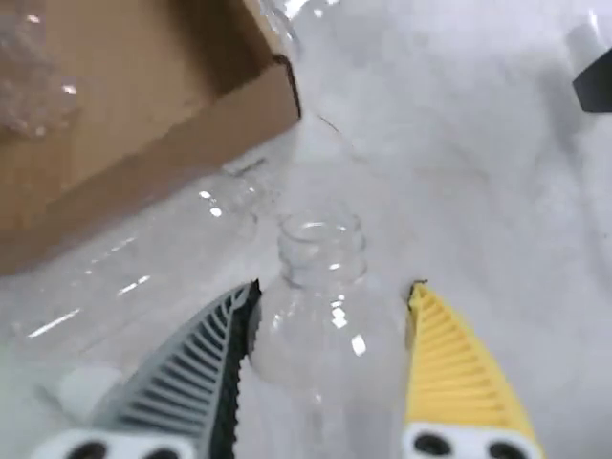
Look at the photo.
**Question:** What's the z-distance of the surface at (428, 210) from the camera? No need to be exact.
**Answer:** 190 millimetres

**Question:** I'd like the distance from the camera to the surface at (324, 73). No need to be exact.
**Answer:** 207 millimetres

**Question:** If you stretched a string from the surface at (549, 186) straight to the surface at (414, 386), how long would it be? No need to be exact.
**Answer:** 136 millimetres

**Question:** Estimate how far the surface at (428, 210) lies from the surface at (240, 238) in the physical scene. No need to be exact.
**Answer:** 86 millimetres

